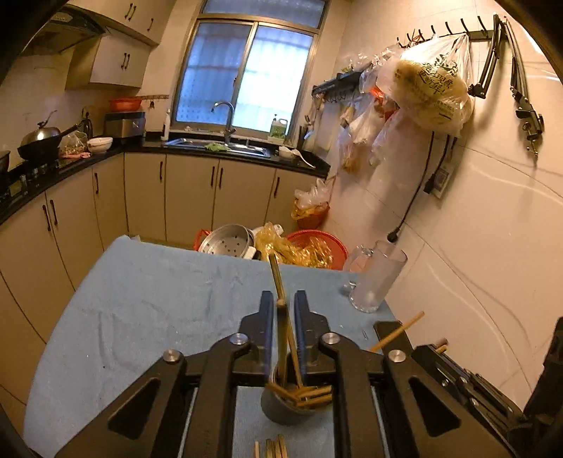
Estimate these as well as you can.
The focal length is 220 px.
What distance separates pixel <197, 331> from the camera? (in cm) 31.1 centimeters
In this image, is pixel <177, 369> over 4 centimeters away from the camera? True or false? true
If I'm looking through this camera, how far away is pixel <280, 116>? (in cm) 168.1 centimeters
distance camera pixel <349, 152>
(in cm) 92.2 centimeters
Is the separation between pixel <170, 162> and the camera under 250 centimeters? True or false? true
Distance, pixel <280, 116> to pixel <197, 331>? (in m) 1.863 meters
